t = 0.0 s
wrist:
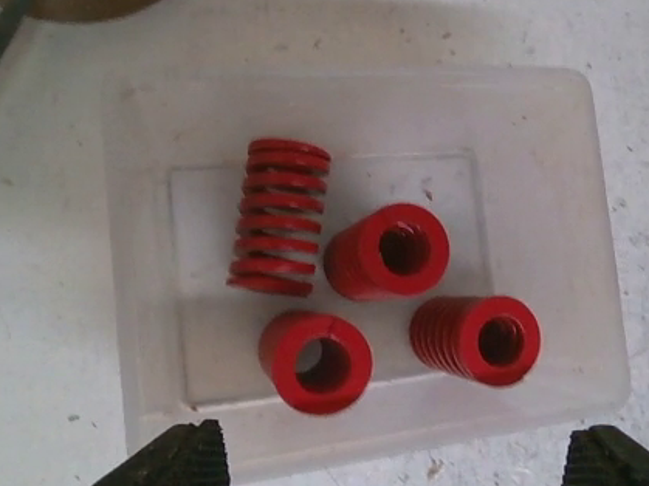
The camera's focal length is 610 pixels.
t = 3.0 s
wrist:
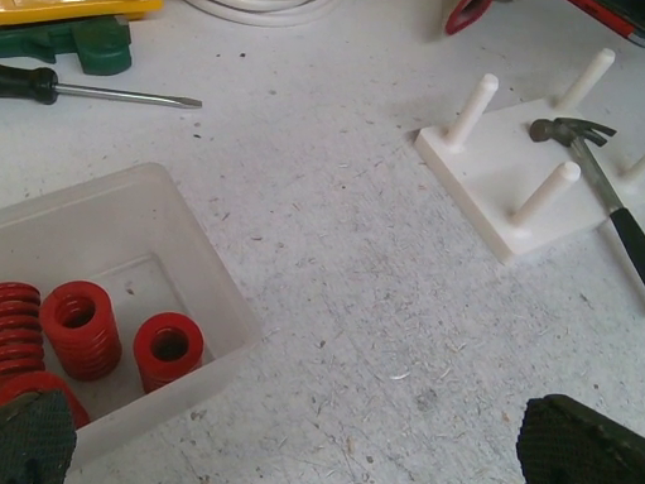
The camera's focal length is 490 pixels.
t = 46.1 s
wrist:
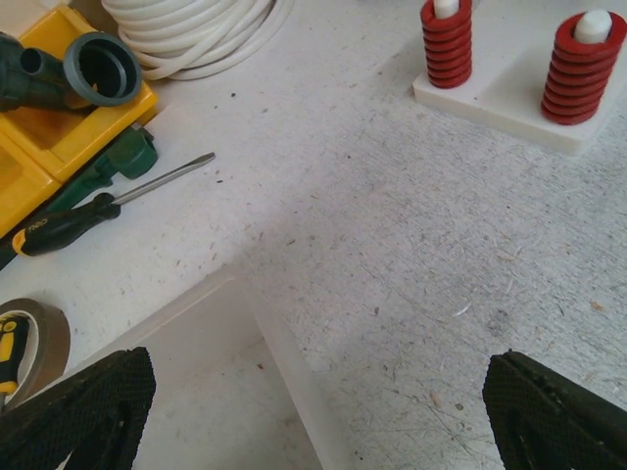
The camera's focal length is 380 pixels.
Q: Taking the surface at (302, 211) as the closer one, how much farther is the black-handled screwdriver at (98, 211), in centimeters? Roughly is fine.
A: 5 cm
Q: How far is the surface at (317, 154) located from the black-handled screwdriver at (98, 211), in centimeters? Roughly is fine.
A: 20 cm
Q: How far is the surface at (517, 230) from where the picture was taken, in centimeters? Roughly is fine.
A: 22 cm
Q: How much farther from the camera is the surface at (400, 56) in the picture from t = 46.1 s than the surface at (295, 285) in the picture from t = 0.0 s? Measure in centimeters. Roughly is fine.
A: 11 cm
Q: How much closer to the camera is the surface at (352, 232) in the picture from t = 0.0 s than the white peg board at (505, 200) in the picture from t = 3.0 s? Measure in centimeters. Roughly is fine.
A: 16 cm
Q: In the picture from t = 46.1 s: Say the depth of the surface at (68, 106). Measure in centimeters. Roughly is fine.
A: 36 cm
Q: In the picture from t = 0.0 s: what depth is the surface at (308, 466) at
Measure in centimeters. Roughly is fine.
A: 23 cm
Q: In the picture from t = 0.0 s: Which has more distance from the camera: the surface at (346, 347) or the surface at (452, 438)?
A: The surface at (452, 438)
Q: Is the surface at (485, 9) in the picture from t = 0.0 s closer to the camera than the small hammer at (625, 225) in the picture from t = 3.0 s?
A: Yes
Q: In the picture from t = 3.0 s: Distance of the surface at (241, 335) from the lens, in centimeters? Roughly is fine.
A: 21 cm
